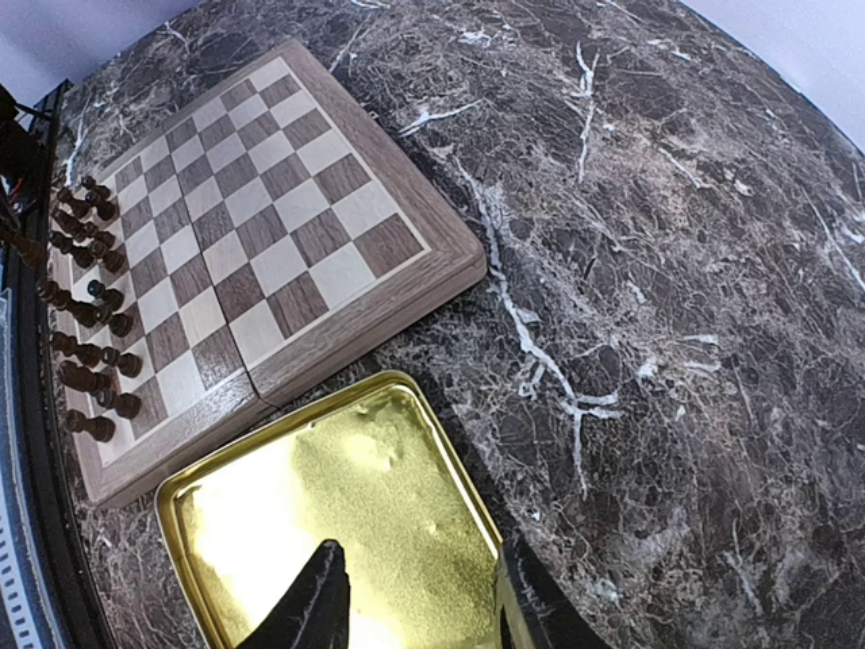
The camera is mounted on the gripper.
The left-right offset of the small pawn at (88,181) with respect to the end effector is 277 mm left.
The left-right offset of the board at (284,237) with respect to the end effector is 83 mm left.
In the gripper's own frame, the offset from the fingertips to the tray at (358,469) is 33 mm left, 84 mm down and 119 mm forward.
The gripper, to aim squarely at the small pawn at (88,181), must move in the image up.
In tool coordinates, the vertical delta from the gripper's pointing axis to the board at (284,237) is 20 mm up.
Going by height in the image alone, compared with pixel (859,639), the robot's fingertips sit higher.
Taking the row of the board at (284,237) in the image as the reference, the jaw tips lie below it.
